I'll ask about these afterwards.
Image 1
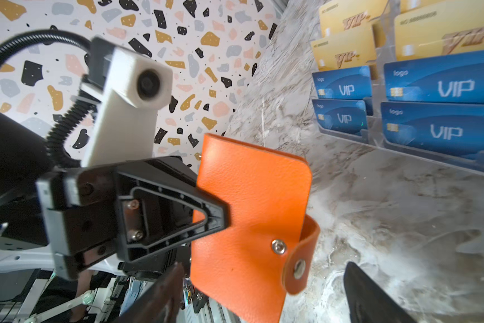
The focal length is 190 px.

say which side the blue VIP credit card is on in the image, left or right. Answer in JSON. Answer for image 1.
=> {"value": "right"}
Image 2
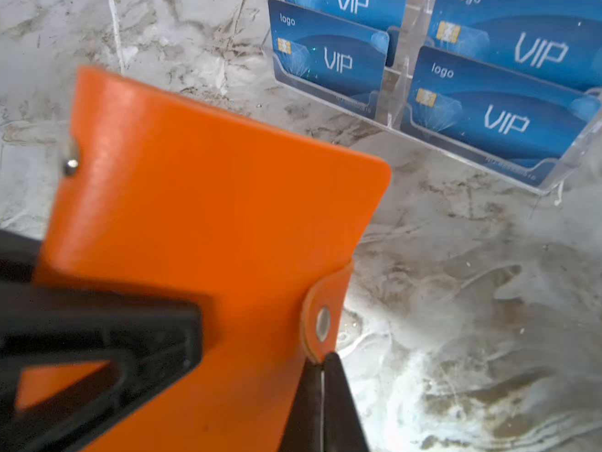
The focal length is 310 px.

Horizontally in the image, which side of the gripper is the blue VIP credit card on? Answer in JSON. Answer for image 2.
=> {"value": "right"}
